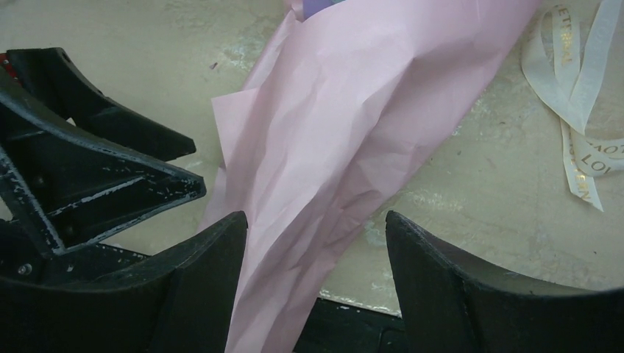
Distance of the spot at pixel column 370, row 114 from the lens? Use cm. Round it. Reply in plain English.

The distance between the lens and the spot at pixel column 370, row 114 is 22 cm.

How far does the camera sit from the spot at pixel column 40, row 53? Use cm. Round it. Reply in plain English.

The depth of the spot at pixel column 40, row 53 is 22 cm.

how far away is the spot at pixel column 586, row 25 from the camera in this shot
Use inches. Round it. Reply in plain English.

Along the camera's viewing axis, the spot at pixel column 586, row 25 is 14 in out.

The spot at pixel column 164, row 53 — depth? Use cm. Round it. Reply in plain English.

Along the camera's viewing axis, the spot at pixel column 164, row 53 is 40 cm out.

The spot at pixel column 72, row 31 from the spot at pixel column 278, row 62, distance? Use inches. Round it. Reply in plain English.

The spot at pixel column 72, row 31 and the spot at pixel column 278, row 62 sit about 14 in from each other.

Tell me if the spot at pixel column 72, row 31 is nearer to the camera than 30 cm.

No

